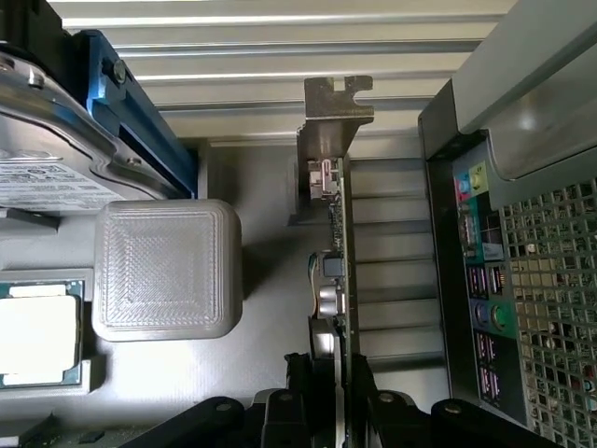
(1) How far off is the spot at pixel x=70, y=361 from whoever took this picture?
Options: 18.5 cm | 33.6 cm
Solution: 18.5 cm
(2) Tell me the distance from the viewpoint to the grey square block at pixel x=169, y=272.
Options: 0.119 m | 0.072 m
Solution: 0.072 m
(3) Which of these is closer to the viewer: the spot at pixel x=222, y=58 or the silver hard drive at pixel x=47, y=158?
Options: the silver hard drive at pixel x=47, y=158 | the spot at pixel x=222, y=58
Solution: the silver hard drive at pixel x=47, y=158
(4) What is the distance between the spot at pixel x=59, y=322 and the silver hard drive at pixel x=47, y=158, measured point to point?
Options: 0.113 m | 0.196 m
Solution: 0.113 m
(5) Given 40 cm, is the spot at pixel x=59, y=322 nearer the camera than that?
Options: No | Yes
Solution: Yes
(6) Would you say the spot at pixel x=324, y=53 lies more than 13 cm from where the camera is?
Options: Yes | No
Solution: Yes
